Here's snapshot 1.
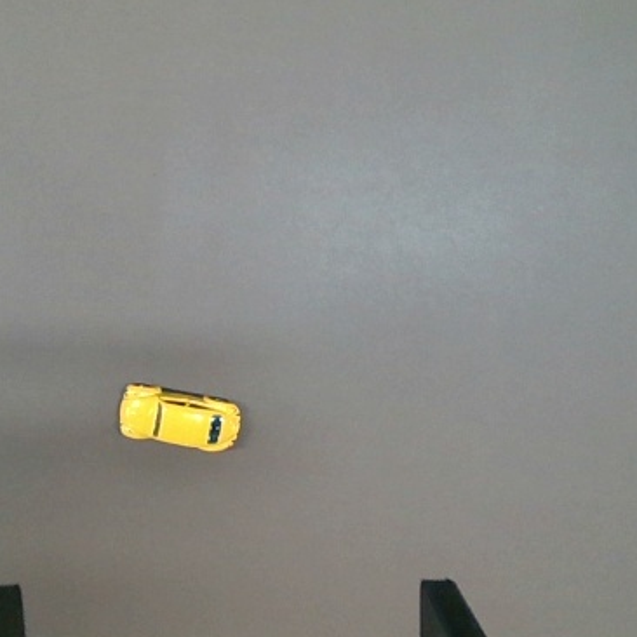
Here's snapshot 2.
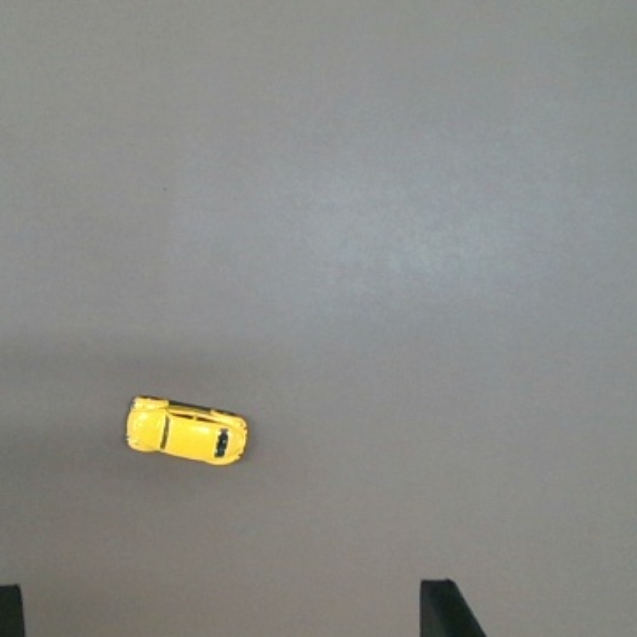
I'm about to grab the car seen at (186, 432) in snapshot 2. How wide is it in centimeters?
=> The car seen at (186, 432) in snapshot 2 is roughly 4.5 cm across.
